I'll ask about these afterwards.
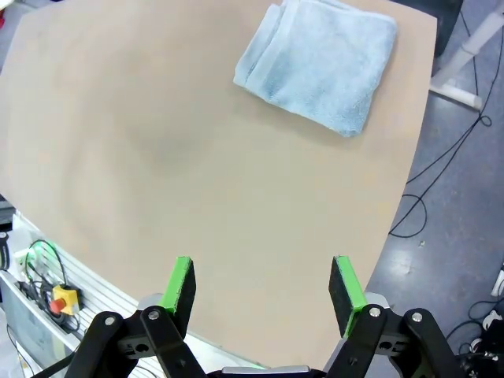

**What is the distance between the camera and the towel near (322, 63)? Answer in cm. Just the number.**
33.4

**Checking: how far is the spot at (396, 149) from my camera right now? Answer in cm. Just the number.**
33.9

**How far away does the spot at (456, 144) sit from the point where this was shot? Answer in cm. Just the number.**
104.1

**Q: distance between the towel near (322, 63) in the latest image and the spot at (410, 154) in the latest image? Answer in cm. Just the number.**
16.5

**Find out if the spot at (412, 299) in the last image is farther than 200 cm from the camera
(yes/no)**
no

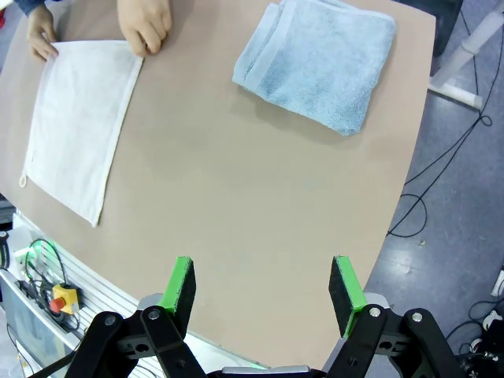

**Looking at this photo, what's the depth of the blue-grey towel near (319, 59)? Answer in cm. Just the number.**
33.5

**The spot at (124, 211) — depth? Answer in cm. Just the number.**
47.2

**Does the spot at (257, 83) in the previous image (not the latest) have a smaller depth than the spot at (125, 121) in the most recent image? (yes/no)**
yes

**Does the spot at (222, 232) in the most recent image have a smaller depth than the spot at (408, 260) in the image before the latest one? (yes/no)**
yes

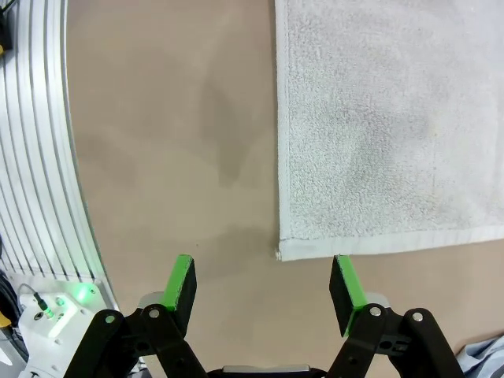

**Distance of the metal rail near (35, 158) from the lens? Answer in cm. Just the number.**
31.8

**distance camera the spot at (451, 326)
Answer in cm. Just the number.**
24.8

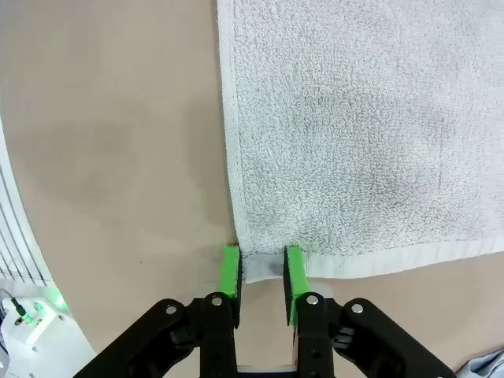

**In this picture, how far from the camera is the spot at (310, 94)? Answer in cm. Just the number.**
12.2

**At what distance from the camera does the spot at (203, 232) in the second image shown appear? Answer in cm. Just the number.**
42.7

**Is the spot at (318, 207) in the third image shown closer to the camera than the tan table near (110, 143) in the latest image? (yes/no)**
no

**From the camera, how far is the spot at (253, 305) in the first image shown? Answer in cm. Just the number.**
41.2

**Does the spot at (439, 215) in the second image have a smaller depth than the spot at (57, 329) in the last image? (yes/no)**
no

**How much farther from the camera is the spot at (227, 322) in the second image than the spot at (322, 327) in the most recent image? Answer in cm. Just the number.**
33.7

